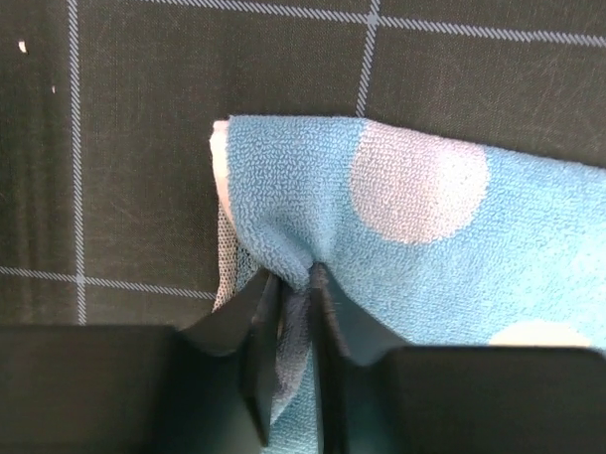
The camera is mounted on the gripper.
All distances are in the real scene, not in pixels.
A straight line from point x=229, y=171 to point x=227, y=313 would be 4.8 centimeters long.
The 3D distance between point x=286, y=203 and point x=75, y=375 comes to 9.8 centimeters.
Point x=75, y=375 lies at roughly 3.2 centimeters from the camera.
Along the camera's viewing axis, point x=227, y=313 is 9.4 centimeters out.
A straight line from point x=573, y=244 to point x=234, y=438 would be 13.0 centimeters long.
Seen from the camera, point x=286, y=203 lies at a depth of 12.7 centimeters.
